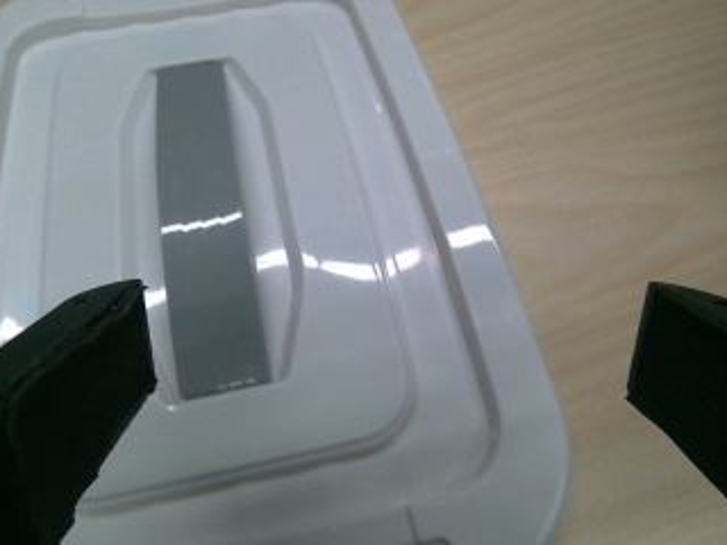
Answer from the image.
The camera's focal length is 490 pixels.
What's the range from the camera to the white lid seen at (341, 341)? Maybe 148 mm.
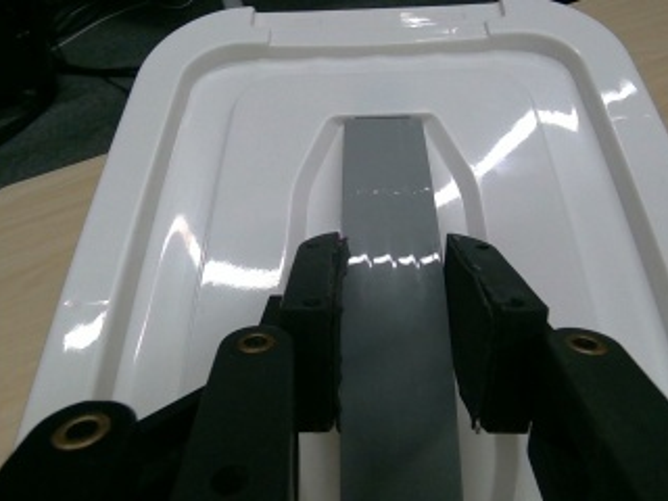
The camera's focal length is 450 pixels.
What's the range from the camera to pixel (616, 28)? Maybe 479 mm.
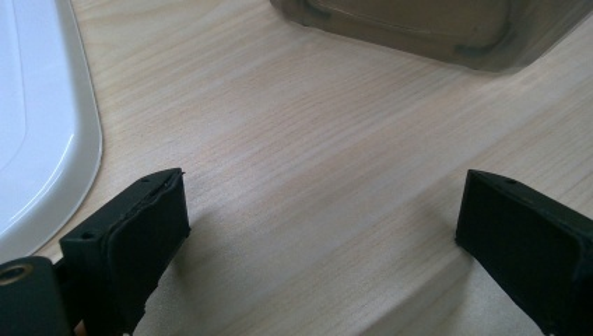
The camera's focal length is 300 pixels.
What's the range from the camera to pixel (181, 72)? Maybe 132 mm.
